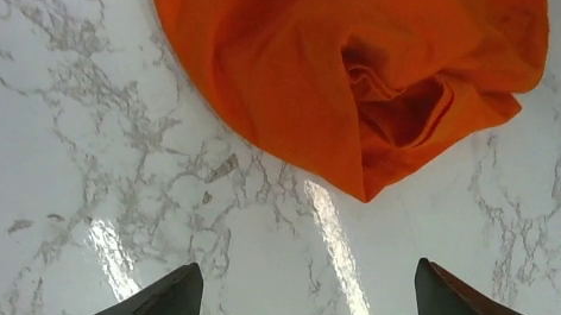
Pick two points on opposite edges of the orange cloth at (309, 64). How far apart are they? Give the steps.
Real size ~ 24.7 cm
Opposite edges: (182, 64), (543, 64)
Size in pixels = 543 - 182 = 361 px
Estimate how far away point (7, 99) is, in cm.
26.9
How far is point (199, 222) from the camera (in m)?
0.305
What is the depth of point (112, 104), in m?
0.284
